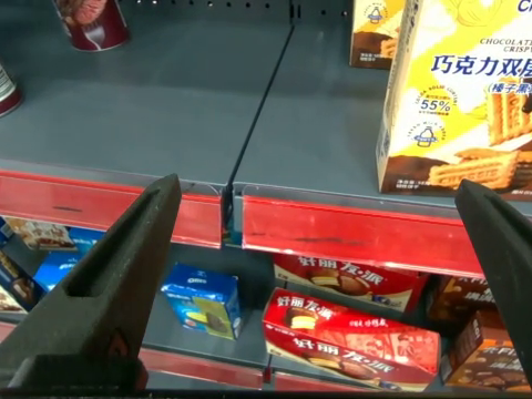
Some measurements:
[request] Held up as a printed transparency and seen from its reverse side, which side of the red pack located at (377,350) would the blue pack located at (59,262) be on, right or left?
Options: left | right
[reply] right
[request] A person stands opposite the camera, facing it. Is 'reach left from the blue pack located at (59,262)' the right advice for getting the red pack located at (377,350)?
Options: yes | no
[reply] yes
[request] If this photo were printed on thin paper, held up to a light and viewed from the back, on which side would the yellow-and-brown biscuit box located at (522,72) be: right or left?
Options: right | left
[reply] left
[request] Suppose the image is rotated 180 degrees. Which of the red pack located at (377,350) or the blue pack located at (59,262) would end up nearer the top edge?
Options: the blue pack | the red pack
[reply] the red pack
